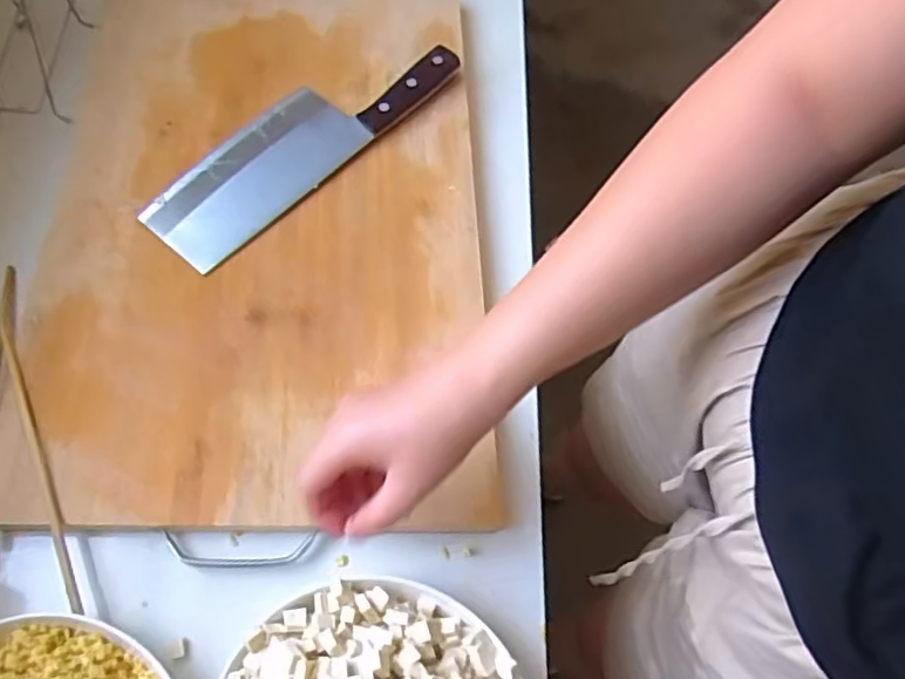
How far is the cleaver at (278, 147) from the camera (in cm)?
60.1
